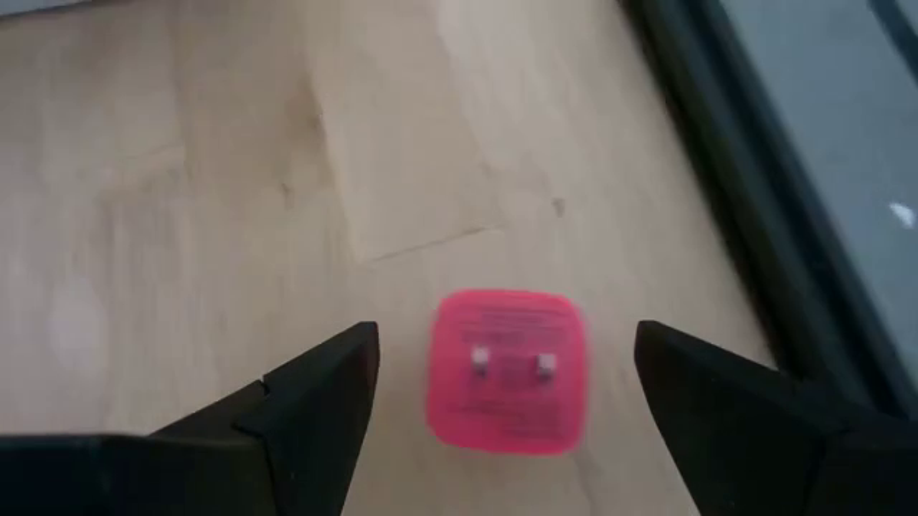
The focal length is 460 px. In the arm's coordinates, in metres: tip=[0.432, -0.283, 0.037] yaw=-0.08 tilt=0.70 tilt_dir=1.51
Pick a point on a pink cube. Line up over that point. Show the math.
Pink cube: at (508, 369)
Where the gripper would land: (505, 338)
Gap right in the picture ≈ 0.000 m
Gap up in the picture ≈ -0.008 m
Picture right, in the arm's axes = (cos(yaw), sin(yaw)) = (cos(-0.08), sin(-0.08)) = (0.997, -0.080)
Picture up, in the arm's axes = (-sin(yaw), cos(yaw)) = (0.080, 0.997)
Move = gap right × picture right + gap up × picture up = 0.000 × (0.997, -0.080) + (-0.008) × (0.080, 0.997) = (-0.001, -0.008) m
Goal = tip + move = (0.432, -0.283) + (-0.001, -0.008) = (0.431, -0.291) m
Distance to move = √((-0.001)² + (-0.008)²) = 0.008 m
Lined up before the move (within 0.02 m)? 0.008 < 0.02, so yes
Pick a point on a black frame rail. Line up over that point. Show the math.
Black frame rail: at (746, 187)
Where the gripper would land: (505, 338)
Gap right in the picture ≈ 0.072 m
Gap up in the picture ≈ 0.045 m
Picture right, in the arm's axes = (cos(yaw), sin(yaw)) = (cos(-0.08), sin(-0.08)) = (0.997, -0.080)
Picture up, in the arm's axes = (-sin(yaw), cos(yaw)) = (0.080, 0.997)
Move = gap right × picture right + gap up × picture up = 0.072 × (0.997, -0.080) + 0.045 × (0.080, 0.997) = (0.075, 0.039) m
Goal = tip + move = (0.432, -0.283) + (0.075, 0.039) = (0.507, -0.244) m
Distance to move = √(0.075² + 0.039²) = 0.085 m
Lined up before the move (within 0.02 m)? 0.085 ≥ 0.02, so no
